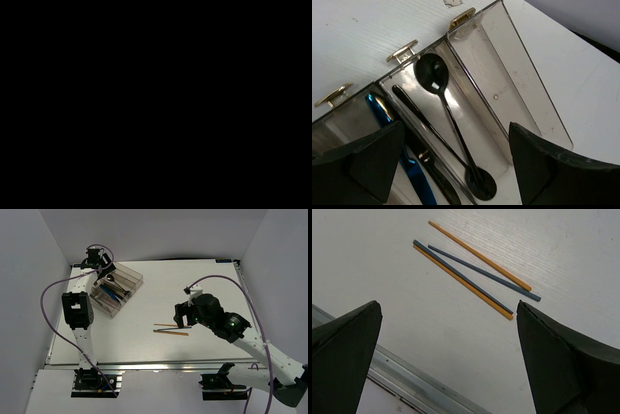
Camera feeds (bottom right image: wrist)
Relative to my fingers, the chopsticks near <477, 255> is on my right.
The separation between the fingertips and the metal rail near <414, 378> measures 28 centimetres.
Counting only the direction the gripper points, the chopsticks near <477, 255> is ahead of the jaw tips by 19 centimetres.
